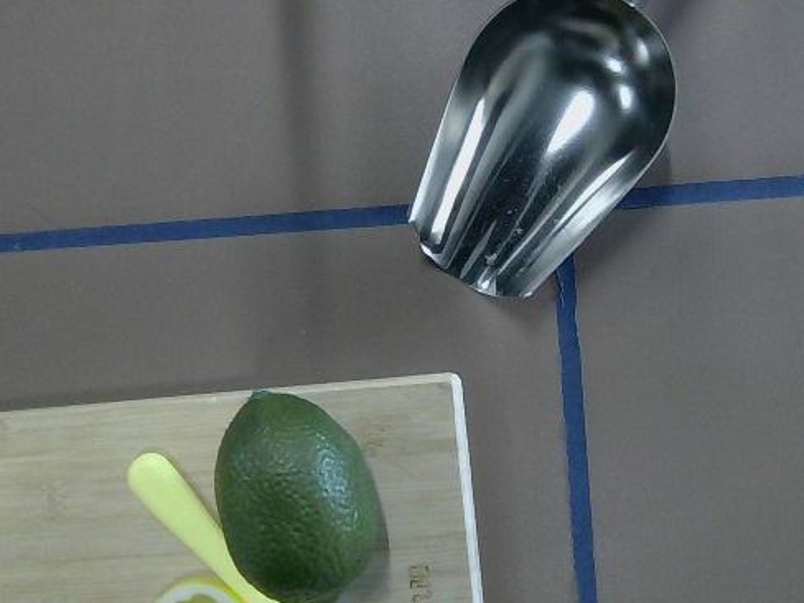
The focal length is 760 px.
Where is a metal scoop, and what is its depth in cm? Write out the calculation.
Pixel: (557, 114)
Edges: (487, 24), (674, 90)
Span in pixels = √((674 - 487)² + (90 - 24)²) = 198 px
True span ≈ 8.8 cm
Depth = focal length × true span / span in pixels = 760 × 8.8 / 198 = 33.8 cm
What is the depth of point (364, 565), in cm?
33.3
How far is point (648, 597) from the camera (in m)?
0.362
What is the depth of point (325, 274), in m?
0.389
